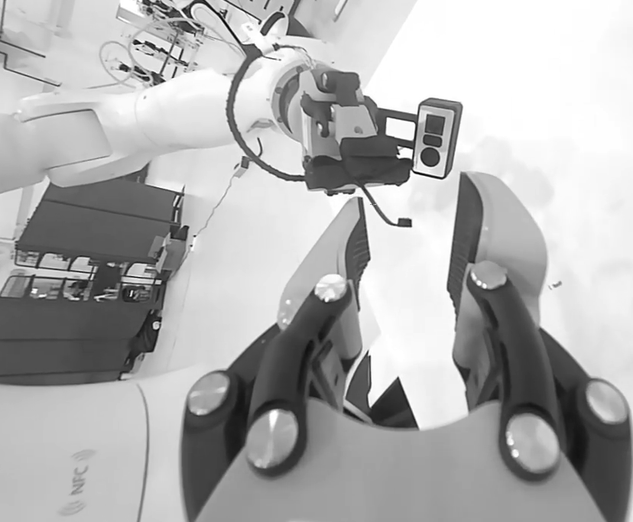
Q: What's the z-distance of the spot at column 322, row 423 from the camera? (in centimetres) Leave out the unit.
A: 6.9
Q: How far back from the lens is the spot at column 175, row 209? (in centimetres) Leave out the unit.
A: 508.1
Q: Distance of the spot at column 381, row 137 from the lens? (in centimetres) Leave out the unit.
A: 18.3
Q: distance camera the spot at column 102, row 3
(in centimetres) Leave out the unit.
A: 538.6
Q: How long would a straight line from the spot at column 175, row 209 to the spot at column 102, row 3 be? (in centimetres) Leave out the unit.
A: 336.3
